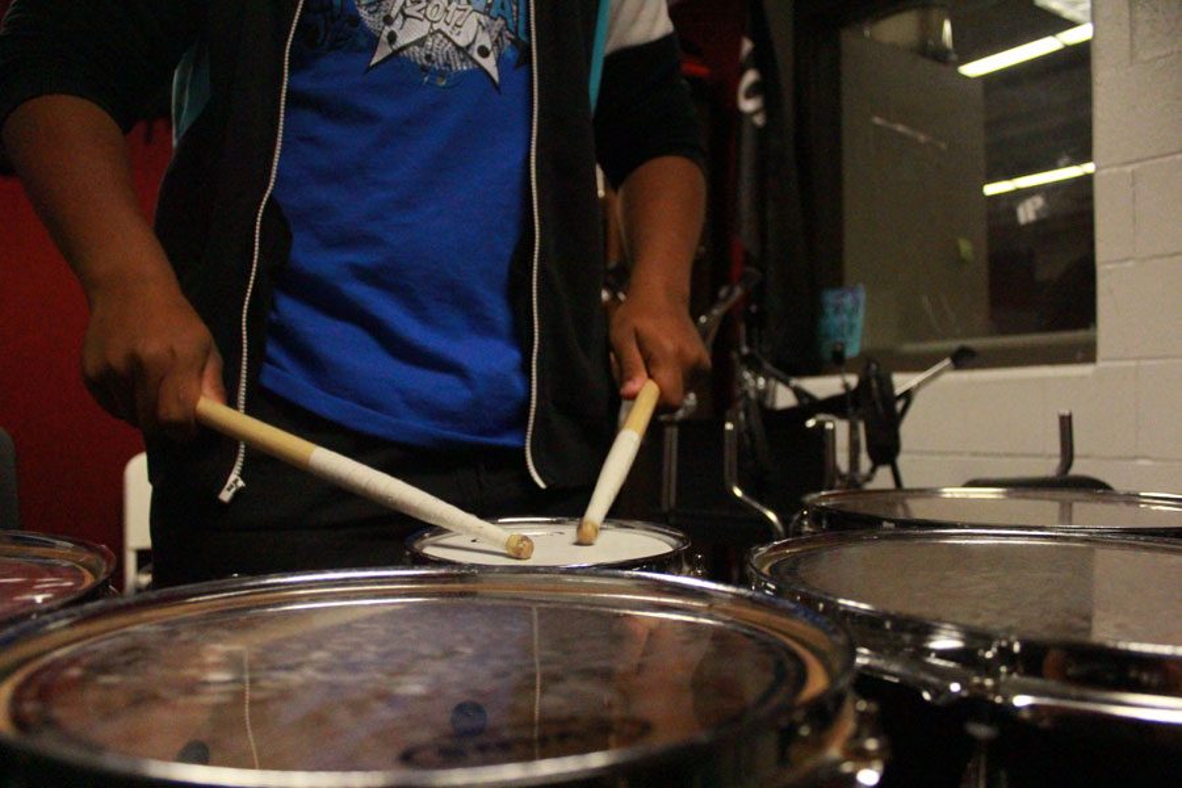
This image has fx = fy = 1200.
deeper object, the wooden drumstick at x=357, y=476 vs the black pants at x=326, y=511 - the black pants
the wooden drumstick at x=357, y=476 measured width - 0.8 in
